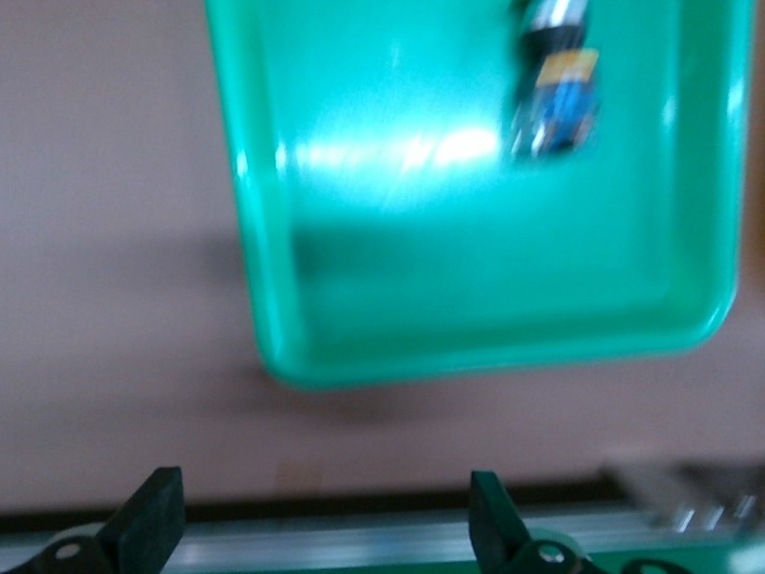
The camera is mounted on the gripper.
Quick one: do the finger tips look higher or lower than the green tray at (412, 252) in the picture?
Lower

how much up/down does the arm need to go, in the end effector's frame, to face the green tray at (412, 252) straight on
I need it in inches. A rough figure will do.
3 in up

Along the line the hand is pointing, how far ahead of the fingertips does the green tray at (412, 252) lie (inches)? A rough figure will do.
5 in

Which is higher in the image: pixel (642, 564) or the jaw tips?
The jaw tips

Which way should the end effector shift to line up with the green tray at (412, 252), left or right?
Right

